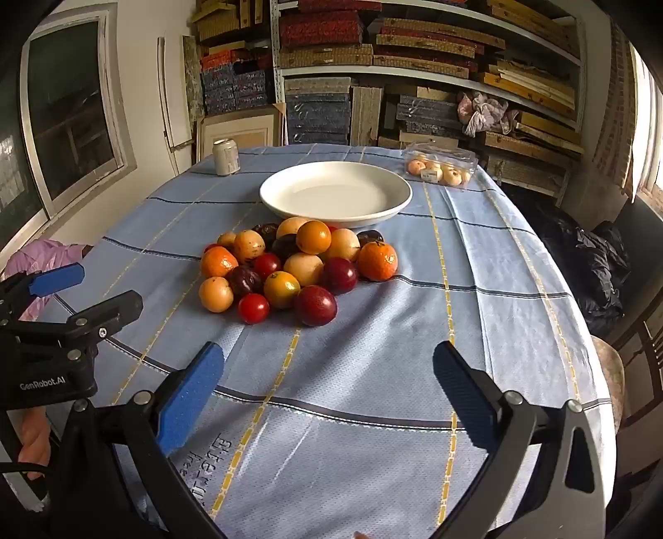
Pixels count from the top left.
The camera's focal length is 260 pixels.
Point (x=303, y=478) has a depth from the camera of 139mm.
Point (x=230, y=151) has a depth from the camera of 548mm.
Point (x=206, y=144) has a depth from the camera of 1413mm.
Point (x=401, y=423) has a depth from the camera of 172mm.
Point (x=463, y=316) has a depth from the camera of 247mm.
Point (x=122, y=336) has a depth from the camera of 229mm.
